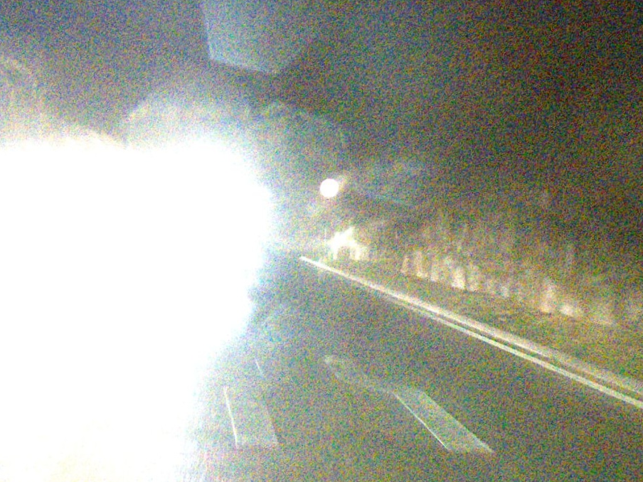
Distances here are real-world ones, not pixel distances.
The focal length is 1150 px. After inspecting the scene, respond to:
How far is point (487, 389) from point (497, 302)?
25.6ft

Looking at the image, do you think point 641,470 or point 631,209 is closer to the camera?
point 641,470

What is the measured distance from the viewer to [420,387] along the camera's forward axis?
10624 millimetres

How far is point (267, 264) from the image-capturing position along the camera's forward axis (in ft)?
132

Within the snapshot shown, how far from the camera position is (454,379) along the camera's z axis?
11.0 m

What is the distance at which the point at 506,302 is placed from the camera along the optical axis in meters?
18.4

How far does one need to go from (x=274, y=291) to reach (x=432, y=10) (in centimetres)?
1080

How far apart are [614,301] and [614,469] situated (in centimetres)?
724

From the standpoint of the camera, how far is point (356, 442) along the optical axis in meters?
8.06

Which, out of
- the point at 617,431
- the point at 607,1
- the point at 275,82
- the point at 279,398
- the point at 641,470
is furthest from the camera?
the point at 275,82

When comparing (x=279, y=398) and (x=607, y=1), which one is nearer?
(x=279, y=398)

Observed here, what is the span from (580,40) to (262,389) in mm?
19590

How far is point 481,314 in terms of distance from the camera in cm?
1741

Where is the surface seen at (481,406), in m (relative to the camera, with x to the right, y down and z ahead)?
(1.31, 1.31, 9.61)

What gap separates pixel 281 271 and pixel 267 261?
25.1 inches

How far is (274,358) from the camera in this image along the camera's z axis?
12.7m

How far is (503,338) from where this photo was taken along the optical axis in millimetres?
15137

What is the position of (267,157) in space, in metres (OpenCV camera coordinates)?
(-1.91, -2.82, 40.35)

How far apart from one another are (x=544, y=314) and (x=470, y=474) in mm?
9795

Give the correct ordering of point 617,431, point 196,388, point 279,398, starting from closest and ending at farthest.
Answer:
point 617,431 → point 279,398 → point 196,388

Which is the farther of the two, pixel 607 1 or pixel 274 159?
pixel 274 159

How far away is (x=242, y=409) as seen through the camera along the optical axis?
9.36 m

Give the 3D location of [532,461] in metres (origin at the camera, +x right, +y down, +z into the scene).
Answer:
(1.38, 1.38, 7.66)
